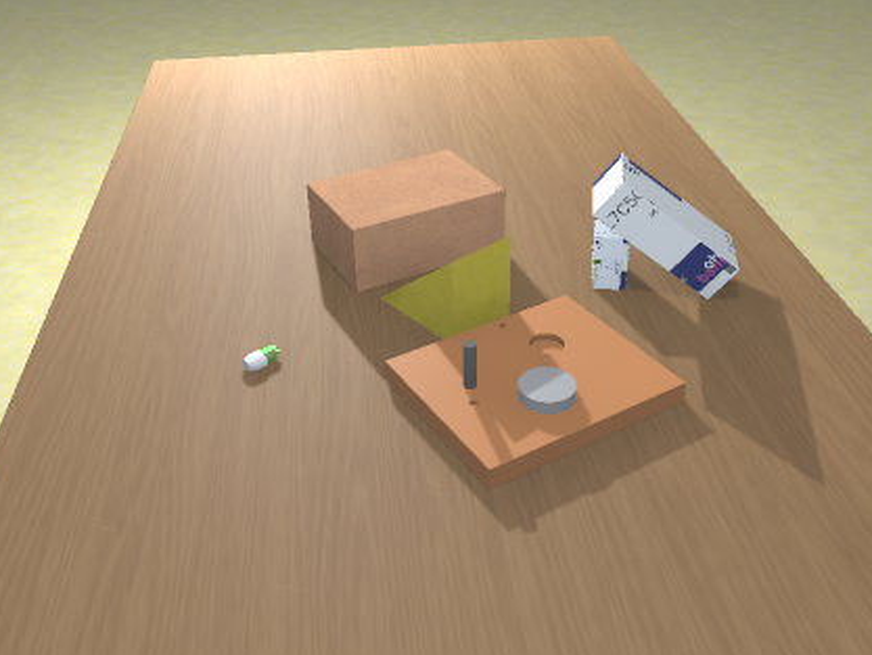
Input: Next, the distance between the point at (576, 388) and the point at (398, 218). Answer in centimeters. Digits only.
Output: 27.3
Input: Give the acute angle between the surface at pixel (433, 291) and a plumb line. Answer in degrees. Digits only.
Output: 0
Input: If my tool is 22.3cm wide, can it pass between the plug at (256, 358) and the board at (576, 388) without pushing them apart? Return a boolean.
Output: false
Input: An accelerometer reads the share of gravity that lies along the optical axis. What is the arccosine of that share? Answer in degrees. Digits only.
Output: 56
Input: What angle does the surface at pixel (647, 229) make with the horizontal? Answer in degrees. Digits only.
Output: 90
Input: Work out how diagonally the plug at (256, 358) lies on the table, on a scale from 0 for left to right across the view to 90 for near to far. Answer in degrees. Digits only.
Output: 44
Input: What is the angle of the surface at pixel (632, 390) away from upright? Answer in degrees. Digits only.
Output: 90
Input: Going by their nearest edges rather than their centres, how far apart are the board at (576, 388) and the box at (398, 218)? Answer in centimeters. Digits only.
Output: 13.2
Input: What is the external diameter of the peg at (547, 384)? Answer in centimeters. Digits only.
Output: 4.8
